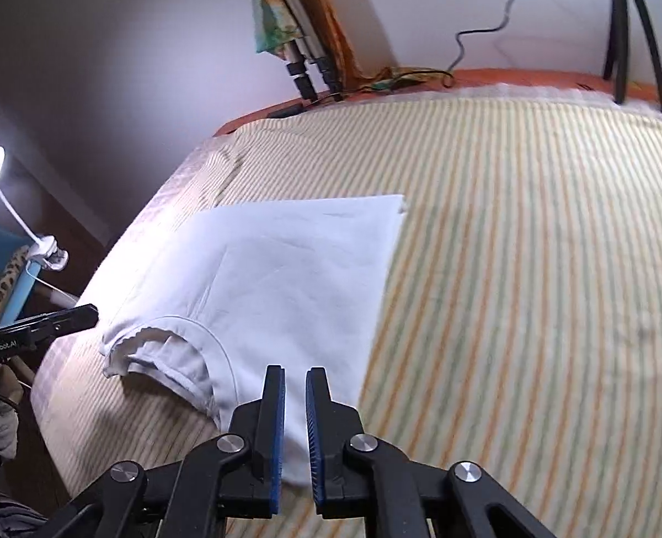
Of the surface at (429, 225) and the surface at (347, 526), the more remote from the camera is the surface at (429, 225).
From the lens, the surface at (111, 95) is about 27.7 inches away.
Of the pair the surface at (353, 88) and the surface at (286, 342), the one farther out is the surface at (353, 88).
